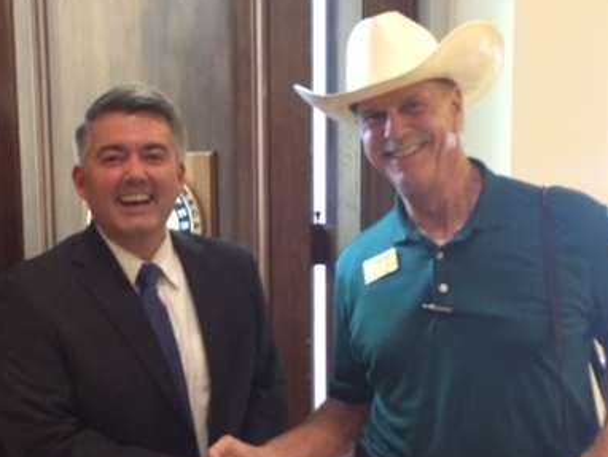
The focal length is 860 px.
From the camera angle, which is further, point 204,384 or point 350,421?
point 350,421

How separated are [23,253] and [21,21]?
1.08m

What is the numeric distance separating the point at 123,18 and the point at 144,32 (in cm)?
7

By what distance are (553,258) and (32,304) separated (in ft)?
2.52

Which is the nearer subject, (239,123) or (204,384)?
(204,384)

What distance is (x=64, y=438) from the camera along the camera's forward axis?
1127 mm

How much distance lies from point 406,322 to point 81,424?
523mm

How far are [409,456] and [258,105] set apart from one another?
1013mm

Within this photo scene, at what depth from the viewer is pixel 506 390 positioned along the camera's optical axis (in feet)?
4.31

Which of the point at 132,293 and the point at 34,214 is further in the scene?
the point at 34,214

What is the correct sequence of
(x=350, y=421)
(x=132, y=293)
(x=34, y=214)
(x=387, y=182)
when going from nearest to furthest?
(x=132, y=293), (x=350, y=421), (x=387, y=182), (x=34, y=214)

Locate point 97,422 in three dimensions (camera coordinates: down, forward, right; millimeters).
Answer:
(274, 1186, -291)

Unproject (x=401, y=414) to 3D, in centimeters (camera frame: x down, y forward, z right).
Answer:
(30, 140, 16)

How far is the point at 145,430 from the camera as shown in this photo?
1209 millimetres

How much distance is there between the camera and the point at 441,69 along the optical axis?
1416 mm

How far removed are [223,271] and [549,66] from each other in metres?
1.10

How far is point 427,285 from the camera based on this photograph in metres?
1.37

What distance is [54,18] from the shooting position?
225cm

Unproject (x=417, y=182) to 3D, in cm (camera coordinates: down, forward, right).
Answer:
(-7, 137, 18)

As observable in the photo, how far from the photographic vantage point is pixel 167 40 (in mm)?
2161

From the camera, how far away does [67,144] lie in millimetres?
2270

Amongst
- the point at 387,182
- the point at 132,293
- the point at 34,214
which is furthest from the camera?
the point at 34,214

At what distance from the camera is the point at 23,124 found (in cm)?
232
